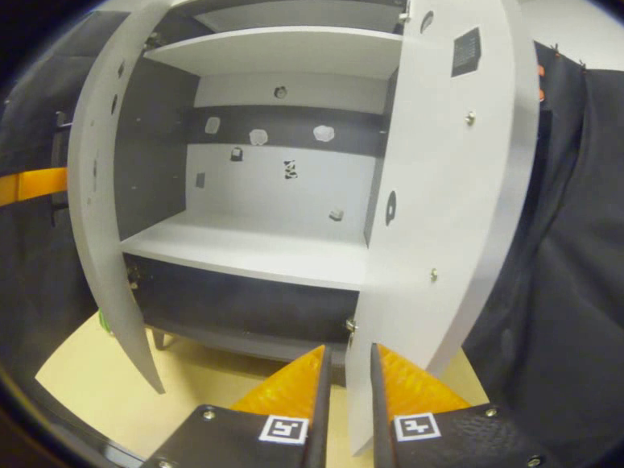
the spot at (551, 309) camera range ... 59.3 cm
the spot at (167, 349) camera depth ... 48.2 cm
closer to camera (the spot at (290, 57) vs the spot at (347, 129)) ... the spot at (290, 57)
